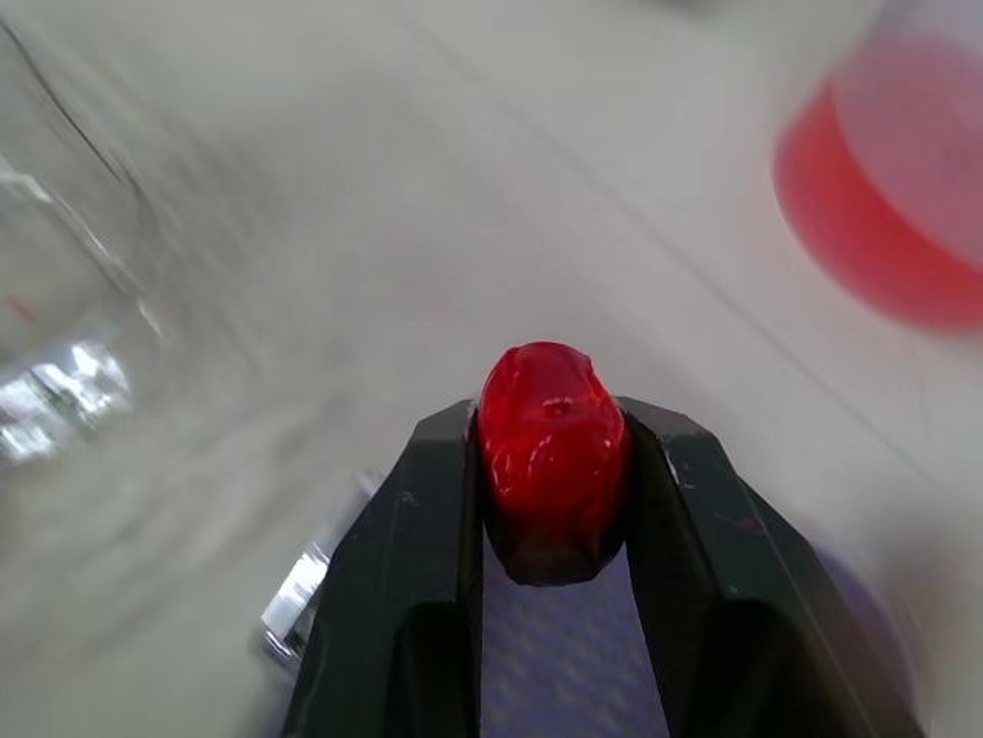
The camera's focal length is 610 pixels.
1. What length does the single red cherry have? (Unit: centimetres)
3cm.
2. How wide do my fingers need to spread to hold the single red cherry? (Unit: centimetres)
2cm.
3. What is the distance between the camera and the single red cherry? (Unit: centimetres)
7cm.
